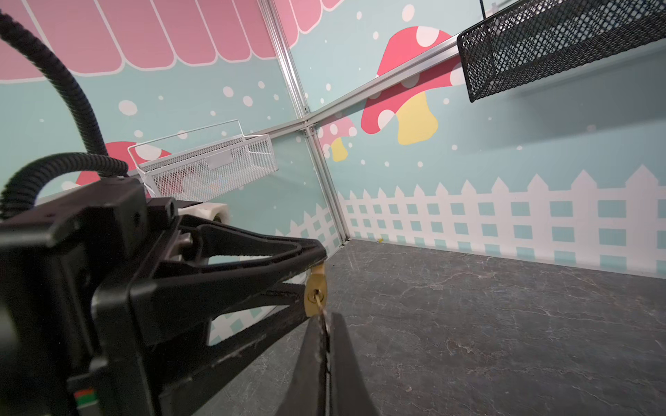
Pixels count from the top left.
What's the z-distance of the spot at pixel (460, 386) from the camera (centimeters)? -> 31.9
Estimate depth: the spot at pixel (441, 203). (in centimeters) -> 60.0
What's the spatial distance between the spot at pixel (555, 322) and the spot at pixel (151, 352) (centimeters)? -> 49.8
